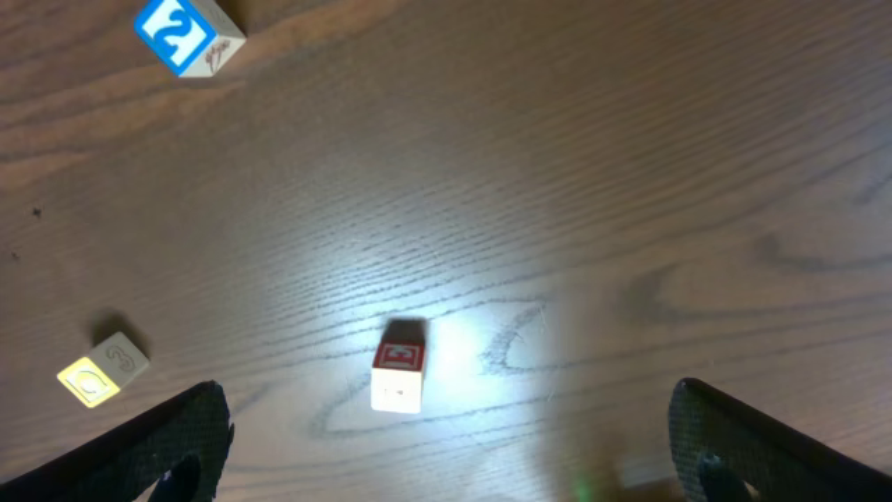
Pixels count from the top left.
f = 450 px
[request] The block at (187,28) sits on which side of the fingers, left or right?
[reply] left
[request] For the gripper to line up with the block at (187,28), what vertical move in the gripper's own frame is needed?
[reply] 78 millimetres up
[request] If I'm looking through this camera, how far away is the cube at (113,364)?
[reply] 286 millimetres
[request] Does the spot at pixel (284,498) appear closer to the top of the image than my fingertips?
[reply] no
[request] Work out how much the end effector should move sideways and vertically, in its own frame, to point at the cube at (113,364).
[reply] 211 millimetres left; 115 millimetres down
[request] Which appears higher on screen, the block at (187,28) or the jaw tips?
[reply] the block at (187,28)
